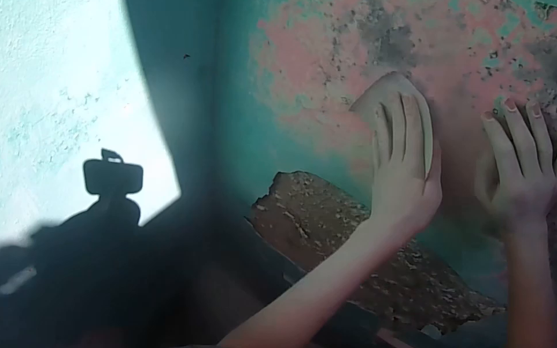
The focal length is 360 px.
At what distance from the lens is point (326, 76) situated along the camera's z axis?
1.462 ft

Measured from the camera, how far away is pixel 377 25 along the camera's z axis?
342 millimetres

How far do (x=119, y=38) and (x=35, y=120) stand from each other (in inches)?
5.00

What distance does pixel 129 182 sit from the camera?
55.6 centimetres

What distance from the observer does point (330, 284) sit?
13.73 inches

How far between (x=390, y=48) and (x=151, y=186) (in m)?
0.485

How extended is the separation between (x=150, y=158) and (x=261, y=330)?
374 mm

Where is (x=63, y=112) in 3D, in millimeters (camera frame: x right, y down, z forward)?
(-226, -56, 318)

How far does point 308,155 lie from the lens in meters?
0.587

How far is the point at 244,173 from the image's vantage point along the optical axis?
0.810 m

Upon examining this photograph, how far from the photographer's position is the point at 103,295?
67.6 centimetres

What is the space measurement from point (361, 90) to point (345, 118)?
65mm

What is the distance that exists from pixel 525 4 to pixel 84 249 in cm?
66.8

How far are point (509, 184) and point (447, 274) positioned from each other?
343mm

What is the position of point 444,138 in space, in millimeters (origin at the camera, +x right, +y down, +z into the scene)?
(195, -39, 386)

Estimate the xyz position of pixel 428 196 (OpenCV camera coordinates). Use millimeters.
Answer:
(165, 28, 371)

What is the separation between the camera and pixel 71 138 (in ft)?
1.164

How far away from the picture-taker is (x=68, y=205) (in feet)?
1.356
